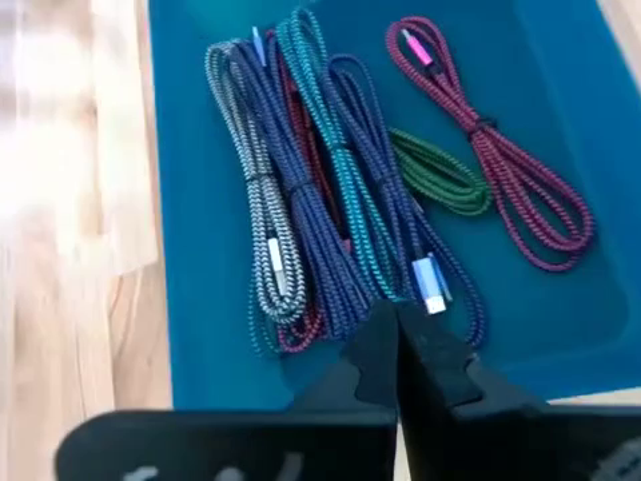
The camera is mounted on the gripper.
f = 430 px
Which is closest to the camera between point column 285, row 56 and point column 98, row 100?
Options: point column 98, row 100 | point column 285, row 56
point column 285, row 56
Does point column 23, row 191 appear deeper in the image than point column 44, row 380?
Options: No | Yes
Yes
Check if point column 393, row 293 is closer to camera than point column 0, row 299.
Options: Yes | No
Yes
What's the distance to point column 290, row 48 from the camera position?
Options: 12.3 centimetres | 83.5 centimetres | 44.1 centimetres | 23.3 centimetres
23.3 centimetres
What's the as-the-crow-flies distance from point column 393, row 293 to point column 290, row 48?
Options: 14.1 centimetres | 9.4 centimetres
14.1 centimetres
